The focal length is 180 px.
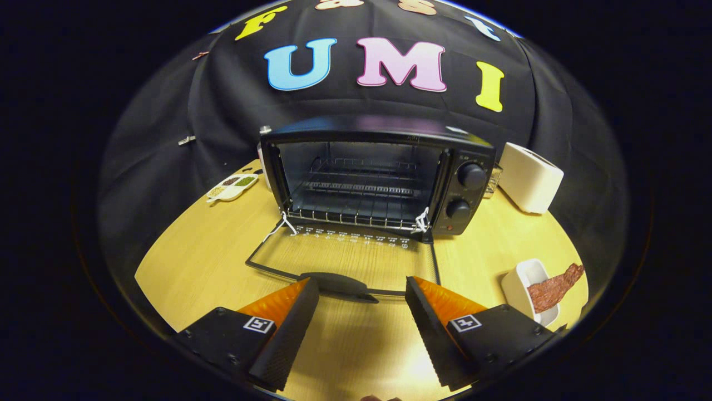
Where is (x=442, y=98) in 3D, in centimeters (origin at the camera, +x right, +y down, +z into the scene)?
(33.4, -51.3, 56.4)

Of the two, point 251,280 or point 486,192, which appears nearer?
point 251,280

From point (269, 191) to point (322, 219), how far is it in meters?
0.259

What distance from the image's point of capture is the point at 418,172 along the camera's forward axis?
40.1 cm

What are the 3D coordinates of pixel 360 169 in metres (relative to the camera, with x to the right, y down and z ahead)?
(-0.001, -0.109, 0.443)

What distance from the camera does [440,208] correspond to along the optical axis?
26.2cm

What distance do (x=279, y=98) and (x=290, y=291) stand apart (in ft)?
2.677

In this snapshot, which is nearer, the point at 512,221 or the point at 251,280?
the point at 251,280

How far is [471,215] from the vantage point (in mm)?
261

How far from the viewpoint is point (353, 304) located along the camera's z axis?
0.699 ft

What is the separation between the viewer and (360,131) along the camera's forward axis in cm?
20.8

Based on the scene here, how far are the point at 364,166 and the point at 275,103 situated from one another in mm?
552

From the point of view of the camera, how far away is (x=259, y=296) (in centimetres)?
21.4

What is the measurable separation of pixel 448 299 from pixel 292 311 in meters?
0.100

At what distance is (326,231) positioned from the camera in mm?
337

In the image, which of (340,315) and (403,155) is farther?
(403,155)

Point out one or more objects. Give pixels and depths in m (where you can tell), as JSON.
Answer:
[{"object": "food strip", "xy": [556, 287]}, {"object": "white dish", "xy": [520, 281]}, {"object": "wooden bench", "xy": [211, 250], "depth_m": 0.281}, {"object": "toaster oven", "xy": [379, 178], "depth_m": 0.400}]

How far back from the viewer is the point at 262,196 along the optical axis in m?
0.442
